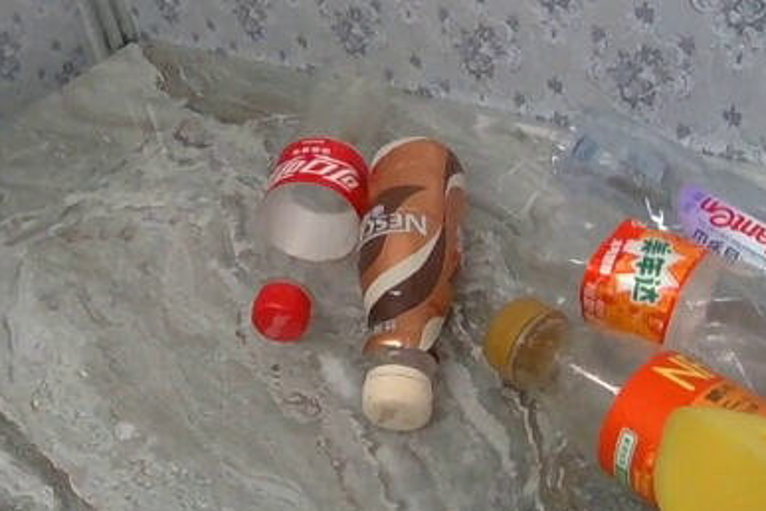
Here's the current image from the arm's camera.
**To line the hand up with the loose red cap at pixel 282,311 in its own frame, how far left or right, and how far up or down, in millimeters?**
right 6 millimeters; down 167 millimeters

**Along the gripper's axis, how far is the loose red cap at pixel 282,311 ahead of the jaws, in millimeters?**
around 255 millimeters

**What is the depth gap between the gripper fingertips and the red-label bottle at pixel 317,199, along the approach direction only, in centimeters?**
around 32.7 centimeters

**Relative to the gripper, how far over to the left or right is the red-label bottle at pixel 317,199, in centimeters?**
right 2.8 centimeters

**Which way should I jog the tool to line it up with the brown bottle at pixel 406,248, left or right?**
right

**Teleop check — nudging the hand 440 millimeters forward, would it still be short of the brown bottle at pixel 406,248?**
no

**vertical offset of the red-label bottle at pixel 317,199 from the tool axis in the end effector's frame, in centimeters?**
down 14.1 centimeters

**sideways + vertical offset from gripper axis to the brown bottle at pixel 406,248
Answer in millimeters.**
right 70 millimeters; down 139 millimeters

